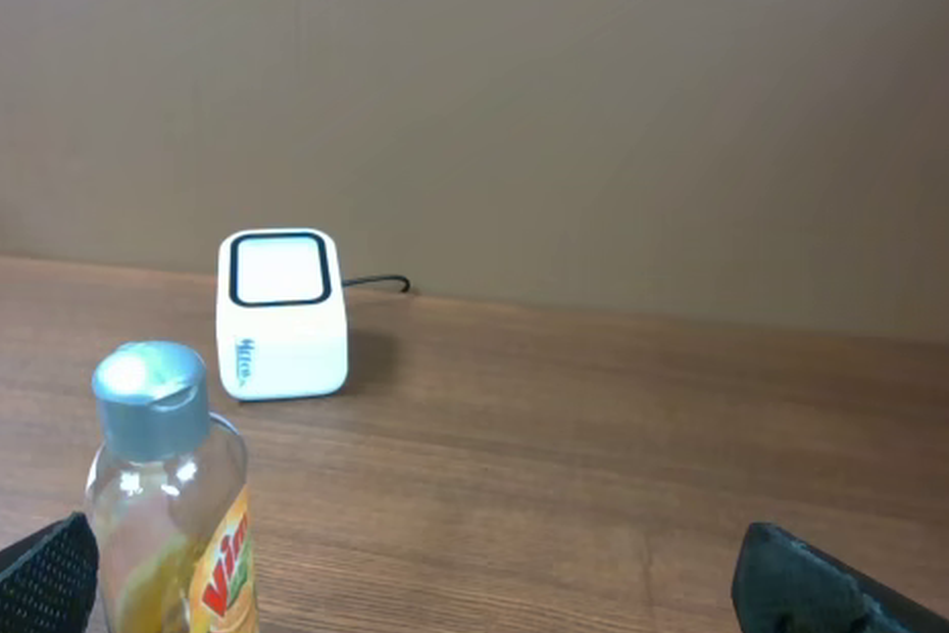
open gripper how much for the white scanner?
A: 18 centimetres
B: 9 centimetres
B
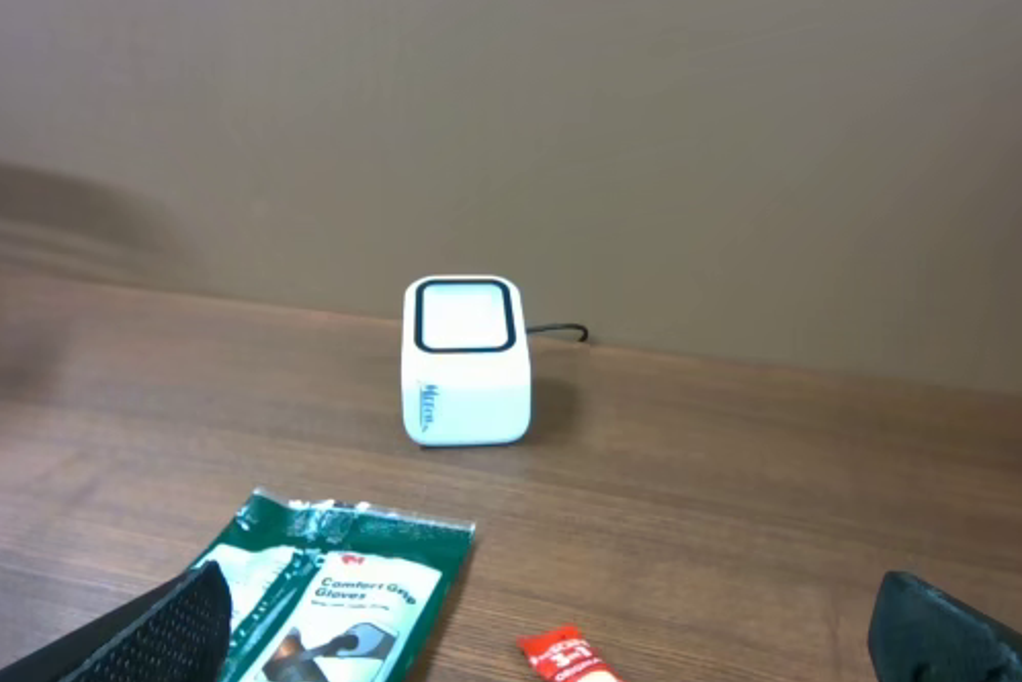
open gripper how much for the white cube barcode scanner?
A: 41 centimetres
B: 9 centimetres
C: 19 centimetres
B
